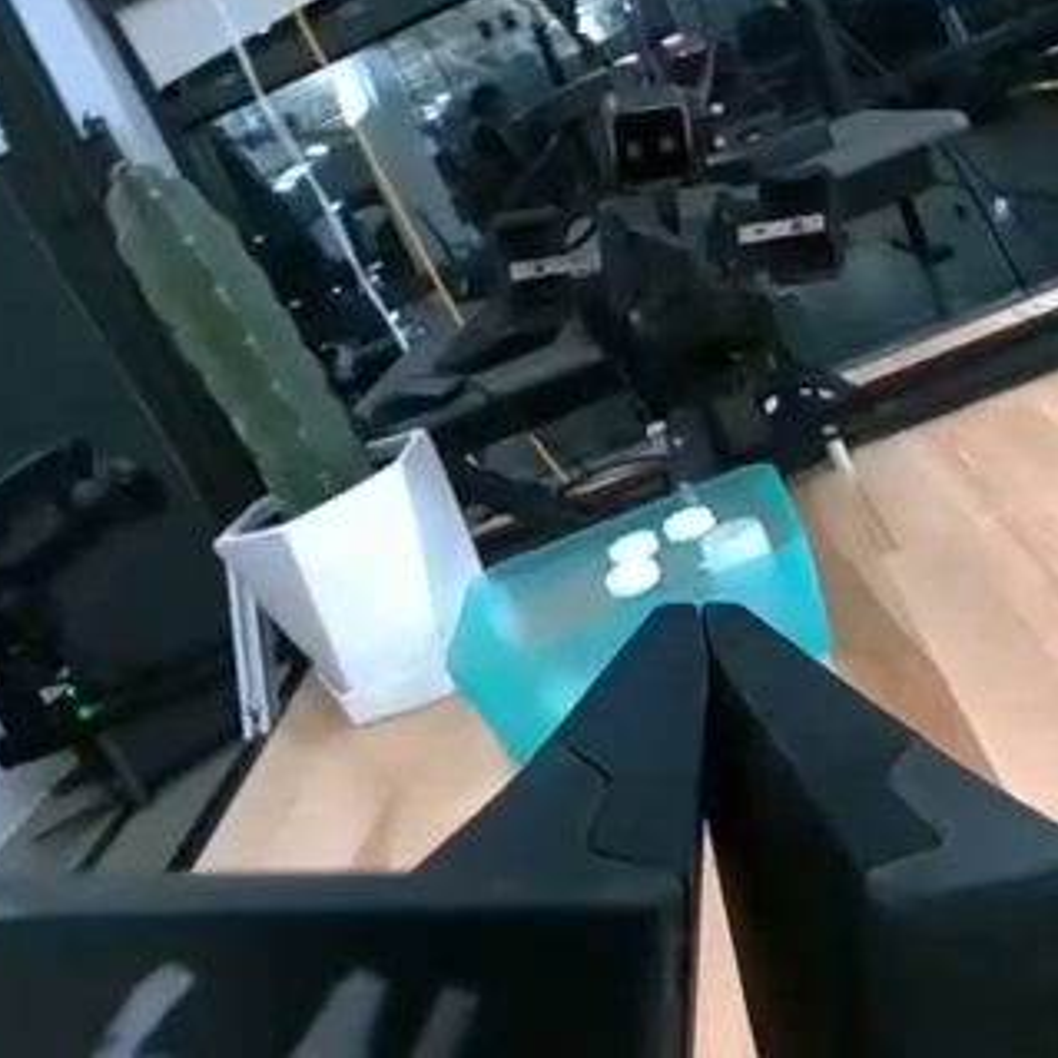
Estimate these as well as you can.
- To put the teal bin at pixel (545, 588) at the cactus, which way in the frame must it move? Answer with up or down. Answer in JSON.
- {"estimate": "up"}
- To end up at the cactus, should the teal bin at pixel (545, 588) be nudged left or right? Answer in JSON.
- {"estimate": "left"}
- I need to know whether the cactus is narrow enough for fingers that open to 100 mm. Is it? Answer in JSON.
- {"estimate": true}
